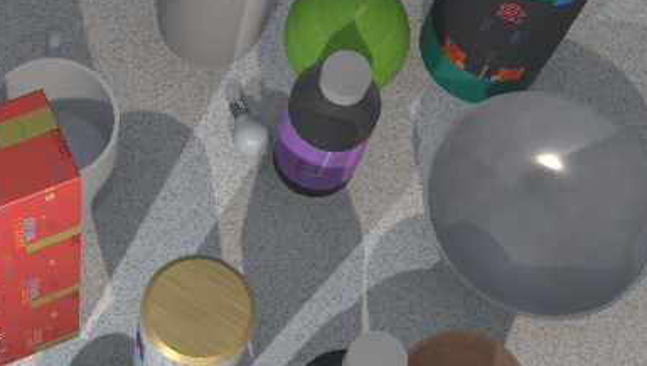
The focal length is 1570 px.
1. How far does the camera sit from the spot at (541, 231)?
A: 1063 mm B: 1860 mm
A
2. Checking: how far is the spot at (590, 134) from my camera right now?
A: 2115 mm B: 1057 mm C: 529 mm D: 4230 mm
B
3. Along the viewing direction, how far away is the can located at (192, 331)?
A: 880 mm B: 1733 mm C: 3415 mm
A
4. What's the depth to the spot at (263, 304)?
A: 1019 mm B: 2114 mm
A
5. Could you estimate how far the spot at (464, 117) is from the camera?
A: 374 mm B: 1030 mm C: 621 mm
B
